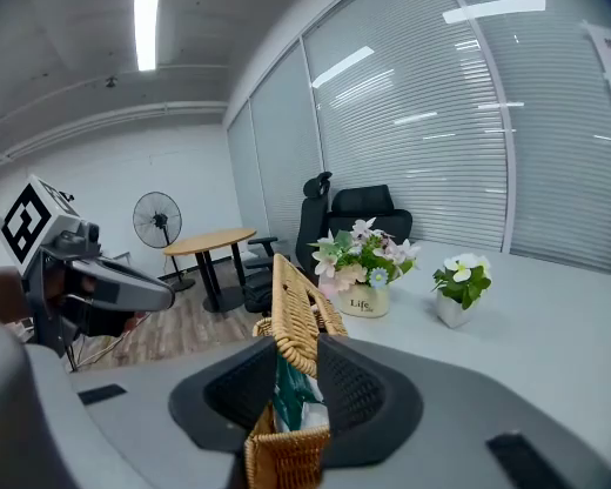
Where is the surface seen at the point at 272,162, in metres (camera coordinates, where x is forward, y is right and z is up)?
(1.797, -0.352, 0.883)

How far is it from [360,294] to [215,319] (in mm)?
1660

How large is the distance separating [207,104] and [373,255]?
10.934ft

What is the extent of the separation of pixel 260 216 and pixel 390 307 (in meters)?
2.183

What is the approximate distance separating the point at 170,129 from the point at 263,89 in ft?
6.253

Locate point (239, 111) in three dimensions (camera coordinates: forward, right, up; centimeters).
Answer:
(207.6, -90.9, 189.7)

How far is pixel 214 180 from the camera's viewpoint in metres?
2.706

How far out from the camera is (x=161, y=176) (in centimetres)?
223.3

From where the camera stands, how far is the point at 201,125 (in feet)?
8.082

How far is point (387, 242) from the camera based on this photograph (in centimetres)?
33.7

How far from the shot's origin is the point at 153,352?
1067 mm

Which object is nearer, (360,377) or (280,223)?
(360,377)

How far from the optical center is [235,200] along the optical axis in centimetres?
293.9

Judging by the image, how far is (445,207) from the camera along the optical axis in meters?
0.715

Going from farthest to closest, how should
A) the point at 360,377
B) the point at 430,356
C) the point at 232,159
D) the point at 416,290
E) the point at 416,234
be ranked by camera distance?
the point at 232,159 → the point at 416,234 → the point at 416,290 → the point at 430,356 → the point at 360,377

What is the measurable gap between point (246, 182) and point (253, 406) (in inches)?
107.07

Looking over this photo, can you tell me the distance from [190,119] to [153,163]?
101.3 centimetres

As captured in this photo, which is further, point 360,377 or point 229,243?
point 229,243

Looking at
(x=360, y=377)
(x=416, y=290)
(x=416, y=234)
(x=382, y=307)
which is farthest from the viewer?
(x=416, y=234)

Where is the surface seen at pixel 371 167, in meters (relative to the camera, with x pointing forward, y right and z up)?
(0.963, 0.388, 0.447)

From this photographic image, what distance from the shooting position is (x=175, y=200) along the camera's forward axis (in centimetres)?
240.0

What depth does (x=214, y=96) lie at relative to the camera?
7.484 feet

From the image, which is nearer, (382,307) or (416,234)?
(382,307)
